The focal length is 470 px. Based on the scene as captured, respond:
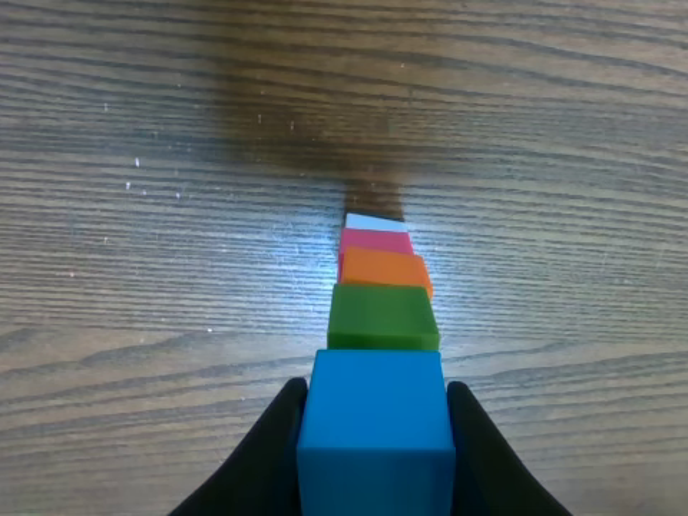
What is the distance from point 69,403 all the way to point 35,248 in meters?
0.083

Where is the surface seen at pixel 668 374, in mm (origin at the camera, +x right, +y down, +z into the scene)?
(167, 60, 229)

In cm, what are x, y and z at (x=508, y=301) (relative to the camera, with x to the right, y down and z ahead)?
(7.8, 2.1, 21.6)

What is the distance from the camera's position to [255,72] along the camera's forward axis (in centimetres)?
18.4

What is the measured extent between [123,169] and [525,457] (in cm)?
24.5

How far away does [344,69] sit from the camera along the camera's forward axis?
7.19 inches

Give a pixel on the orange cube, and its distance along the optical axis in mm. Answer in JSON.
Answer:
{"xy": [386, 270], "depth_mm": 143}

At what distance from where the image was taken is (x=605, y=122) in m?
0.186

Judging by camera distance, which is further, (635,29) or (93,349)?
(93,349)

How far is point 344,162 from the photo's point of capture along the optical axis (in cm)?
19.5

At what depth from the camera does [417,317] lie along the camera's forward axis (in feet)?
0.383

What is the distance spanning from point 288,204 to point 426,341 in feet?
0.365

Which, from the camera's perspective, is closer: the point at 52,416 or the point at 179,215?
the point at 179,215

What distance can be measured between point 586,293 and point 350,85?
0.143m

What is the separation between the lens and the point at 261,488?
0.067m

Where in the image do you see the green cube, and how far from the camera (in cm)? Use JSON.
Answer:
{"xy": [383, 318], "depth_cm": 11.6}

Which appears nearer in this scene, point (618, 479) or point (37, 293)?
point (37, 293)

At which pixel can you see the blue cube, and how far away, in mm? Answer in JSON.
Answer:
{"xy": [376, 429], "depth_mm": 77}

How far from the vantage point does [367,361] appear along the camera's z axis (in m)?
0.093

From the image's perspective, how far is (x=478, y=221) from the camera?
0.203 m
